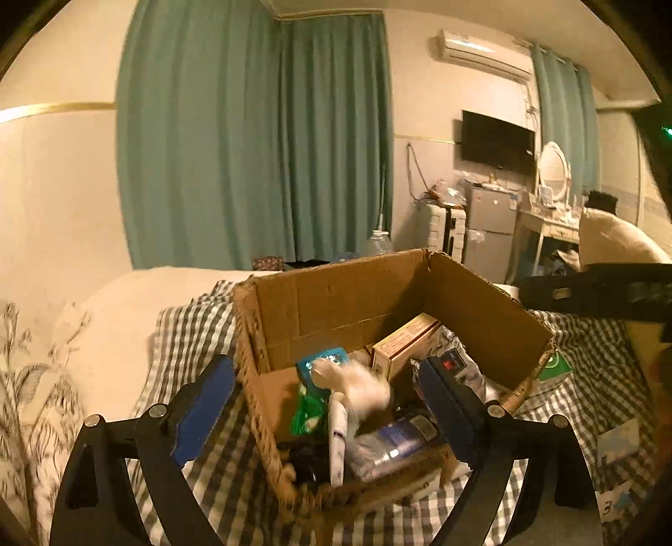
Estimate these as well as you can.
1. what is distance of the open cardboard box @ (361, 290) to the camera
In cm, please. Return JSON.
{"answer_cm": 31.9}
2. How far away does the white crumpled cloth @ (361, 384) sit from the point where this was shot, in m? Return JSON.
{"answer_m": 0.204}
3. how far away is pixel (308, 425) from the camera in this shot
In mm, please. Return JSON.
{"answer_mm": 235}
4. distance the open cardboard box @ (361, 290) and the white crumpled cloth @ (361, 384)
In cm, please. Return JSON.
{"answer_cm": 13.9}
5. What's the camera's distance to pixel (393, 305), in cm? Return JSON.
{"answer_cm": 35.0}
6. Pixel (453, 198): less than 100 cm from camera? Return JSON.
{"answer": false}
